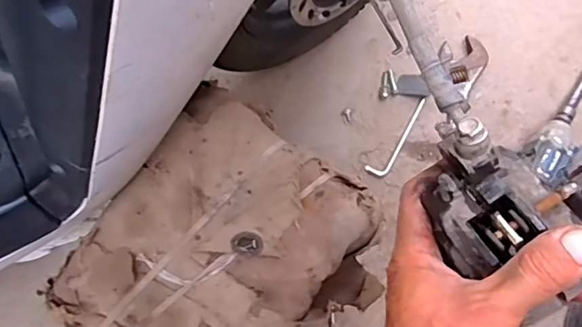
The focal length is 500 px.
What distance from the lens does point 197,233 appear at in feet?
1.49

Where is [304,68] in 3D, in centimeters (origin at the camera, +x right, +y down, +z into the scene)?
(2.0, -14.2, 74.5)

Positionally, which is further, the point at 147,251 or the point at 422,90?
the point at 422,90

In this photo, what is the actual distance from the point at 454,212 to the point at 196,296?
0.844 feet

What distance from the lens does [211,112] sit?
1.594 ft

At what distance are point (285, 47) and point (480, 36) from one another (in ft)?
1.03

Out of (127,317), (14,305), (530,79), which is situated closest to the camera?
(127,317)

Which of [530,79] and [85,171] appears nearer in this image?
[85,171]

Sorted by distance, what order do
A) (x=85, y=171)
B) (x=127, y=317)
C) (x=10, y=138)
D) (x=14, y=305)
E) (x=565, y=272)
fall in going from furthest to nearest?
(x=14, y=305) > (x=127, y=317) > (x=10, y=138) > (x=85, y=171) > (x=565, y=272)

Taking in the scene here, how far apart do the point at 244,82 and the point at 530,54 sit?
0.44m

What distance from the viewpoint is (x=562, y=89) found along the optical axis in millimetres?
755

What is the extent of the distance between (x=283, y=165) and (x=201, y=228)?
3.67 inches

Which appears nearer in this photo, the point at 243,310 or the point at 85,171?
the point at 85,171

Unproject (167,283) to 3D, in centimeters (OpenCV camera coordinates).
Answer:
(-10.9, 10.6, 44.2)

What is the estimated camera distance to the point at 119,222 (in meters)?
0.46

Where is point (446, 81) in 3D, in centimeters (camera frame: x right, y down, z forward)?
(8.4, -4.4, 27.2)

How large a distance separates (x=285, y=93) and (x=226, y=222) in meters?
0.33

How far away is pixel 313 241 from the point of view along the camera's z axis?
457mm

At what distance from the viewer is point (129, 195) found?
46.7 centimetres

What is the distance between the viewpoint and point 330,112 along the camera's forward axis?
2.437 ft

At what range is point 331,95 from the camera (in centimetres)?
74.7

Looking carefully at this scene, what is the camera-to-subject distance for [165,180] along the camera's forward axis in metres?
0.47

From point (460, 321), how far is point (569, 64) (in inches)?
26.43
